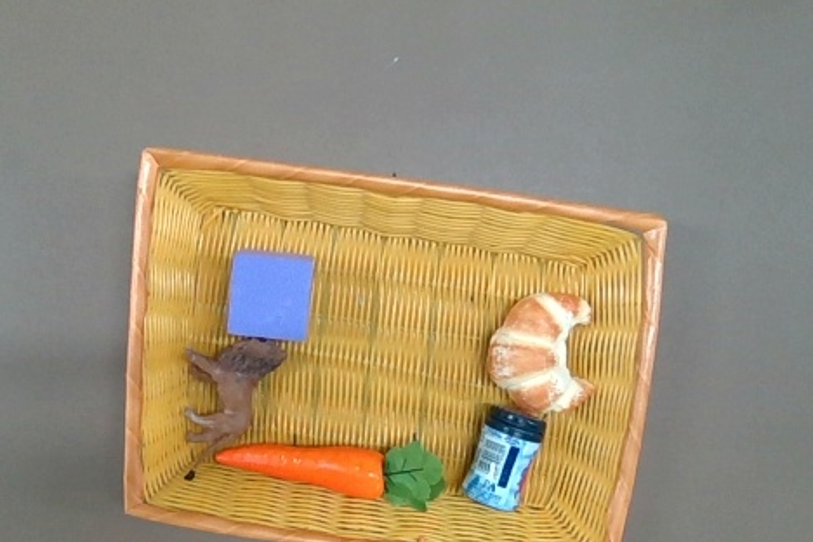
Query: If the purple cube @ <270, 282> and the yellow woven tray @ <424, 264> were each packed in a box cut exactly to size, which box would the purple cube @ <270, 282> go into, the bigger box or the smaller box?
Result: The smaller box
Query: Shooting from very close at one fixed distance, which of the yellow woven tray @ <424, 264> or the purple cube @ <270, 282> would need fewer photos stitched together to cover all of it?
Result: The purple cube
